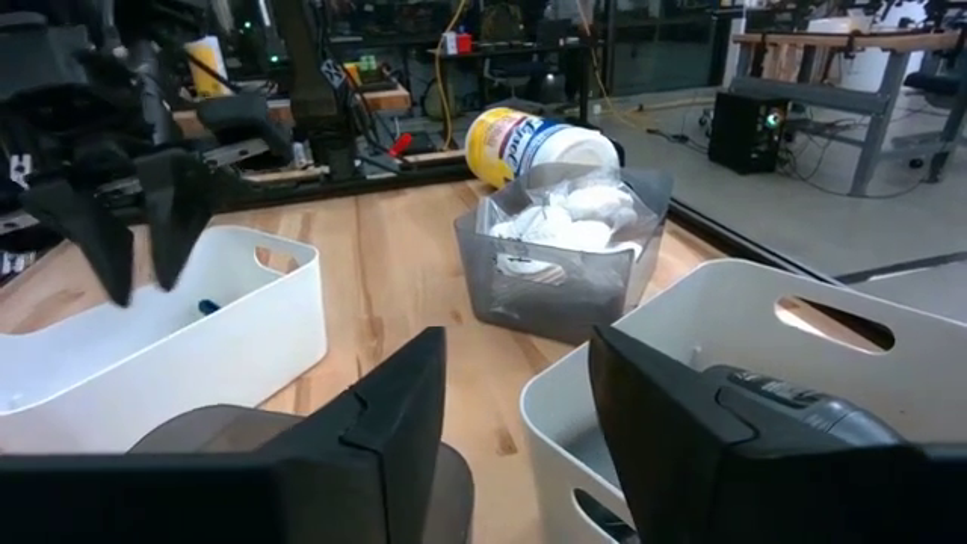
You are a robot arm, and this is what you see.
[request] Tell me how to nudge the arm so it's aiming right at the white bin located at (x=123, y=367). Report lengths in meters. Number only. Count left and up as positive.
[reply] [0.19, -0.08]
[request] If the hand keeps moving straight where it points, how far until the fingertips are level with the white bin located at (x=123, y=367), in meters? Number only.
[reply] 0.12
